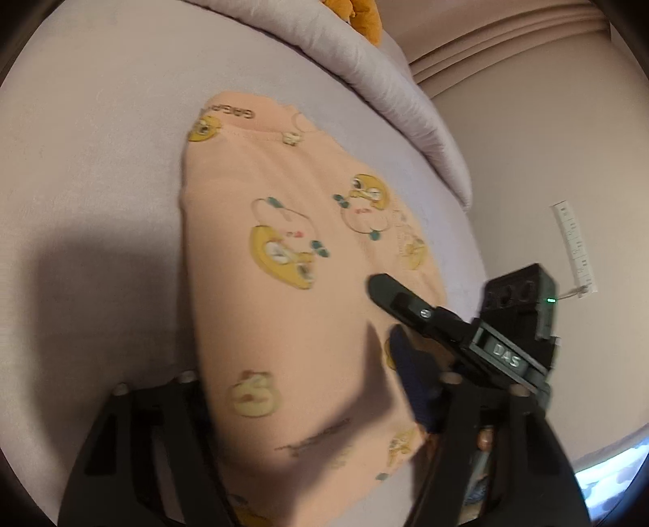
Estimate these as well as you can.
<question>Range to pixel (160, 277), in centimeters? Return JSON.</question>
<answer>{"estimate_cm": 8.1}</answer>
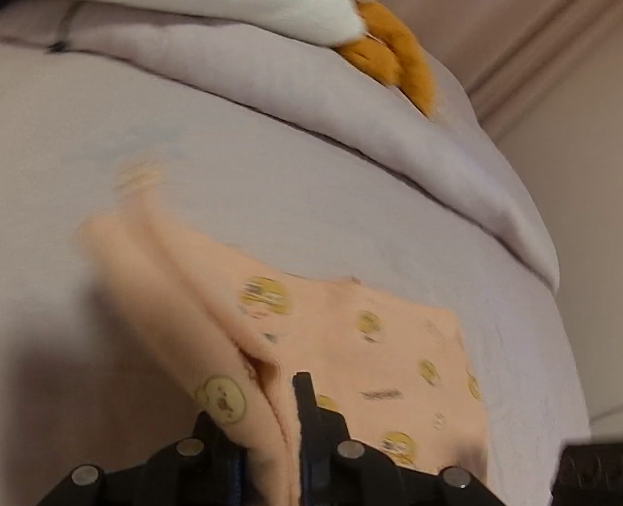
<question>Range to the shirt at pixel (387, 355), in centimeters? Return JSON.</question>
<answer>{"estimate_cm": 26.7}</answer>
